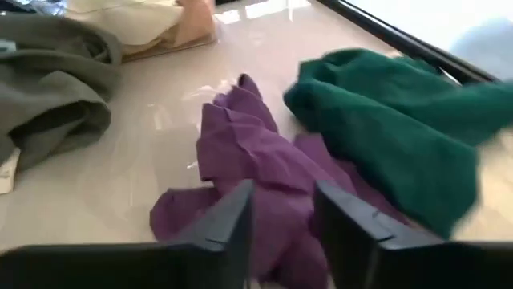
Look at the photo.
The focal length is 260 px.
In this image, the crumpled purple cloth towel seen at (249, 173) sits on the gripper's left.
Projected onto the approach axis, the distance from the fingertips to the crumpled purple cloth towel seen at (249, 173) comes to 0.061 m.
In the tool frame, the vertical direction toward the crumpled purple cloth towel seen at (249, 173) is down.
